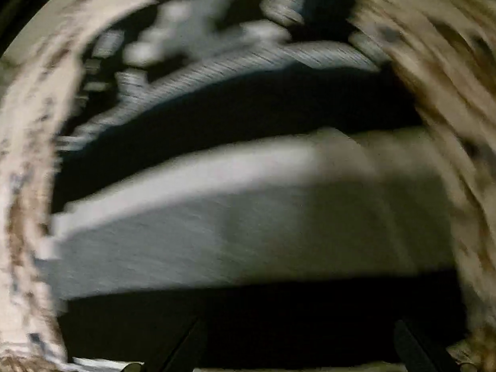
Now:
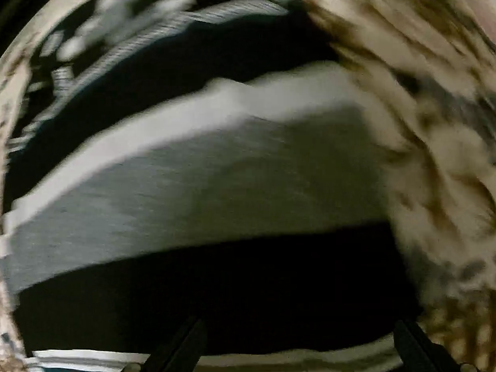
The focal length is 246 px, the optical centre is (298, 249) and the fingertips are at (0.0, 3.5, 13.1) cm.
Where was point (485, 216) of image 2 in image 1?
out of view
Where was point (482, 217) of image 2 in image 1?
out of view
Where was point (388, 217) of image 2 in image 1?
[454, 263]
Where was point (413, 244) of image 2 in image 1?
[468, 282]
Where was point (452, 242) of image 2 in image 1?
[492, 280]
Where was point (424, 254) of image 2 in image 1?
[473, 290]
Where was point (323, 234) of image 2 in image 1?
[403, 277]
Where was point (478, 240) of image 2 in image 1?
out of view
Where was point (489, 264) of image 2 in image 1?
out of view
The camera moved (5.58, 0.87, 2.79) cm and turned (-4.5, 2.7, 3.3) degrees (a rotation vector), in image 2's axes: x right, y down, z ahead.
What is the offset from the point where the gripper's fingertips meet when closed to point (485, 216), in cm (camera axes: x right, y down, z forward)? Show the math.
Match in image 1: out of view, so can't triangulate
Depth ≈ 13.8 cm
Right of the camera ≈ 13.5 cm
Down from the camera ≈ -2.4 cm
Offset = (right, down, depth) − fingertips = (13.5, -2.4, 13.8) − (0.0, 3.5, 13.1) = (13.5, -5.9, 0.7) cm
Would the fingertips close on that exact spot? no
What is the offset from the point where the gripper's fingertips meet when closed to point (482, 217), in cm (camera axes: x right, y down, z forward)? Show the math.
Match in image 1: out of view, so can't triangulate
Depth ≈ 13.8 cm
Right of the camera ≈ 13.2 cm
Down from the camera ≈ -2.2 cm
Offset = (right, down, depth) − fingertips = (13.2, -2.2, 13.8) − (0.0, 3.5, 13.1) = (13.2, -5.7, 0.7) cm
Would the fingertips close on that exact spot? no
